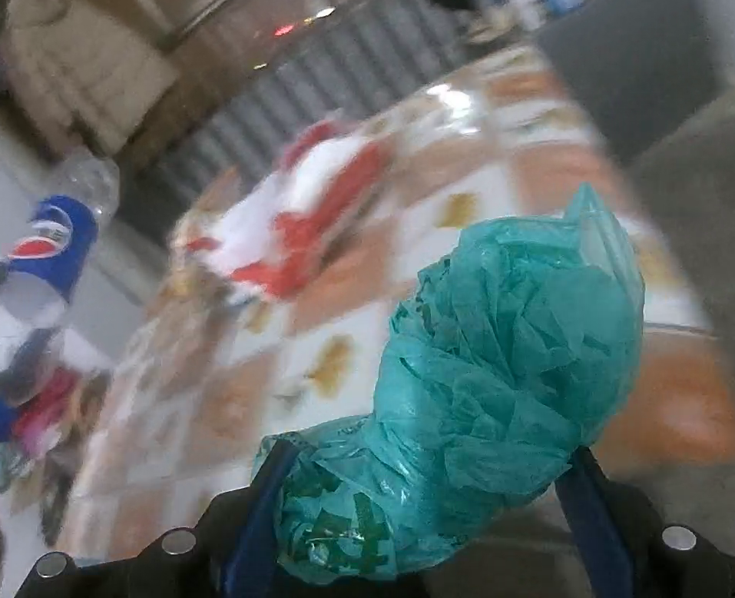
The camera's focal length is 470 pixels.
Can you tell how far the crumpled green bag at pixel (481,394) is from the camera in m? 0.10
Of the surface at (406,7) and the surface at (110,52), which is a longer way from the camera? surface at (406,7)
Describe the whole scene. A gripper holds a crumpled teal plastic bag in front of a brown and white checkered surface. A red and white item lies on the surface, and a plastic bottle with a blue label is at the left. The view is tilted and the background is blurry, with a beige garment-like item at the top left.
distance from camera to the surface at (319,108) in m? 2.34
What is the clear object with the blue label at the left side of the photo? It is a clear plastic Pepsi bottle.
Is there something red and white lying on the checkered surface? Yes, there is.
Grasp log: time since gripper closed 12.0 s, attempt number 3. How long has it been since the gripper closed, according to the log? It has been 12.0 s since the gripper closed.
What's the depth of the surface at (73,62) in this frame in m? 1.55
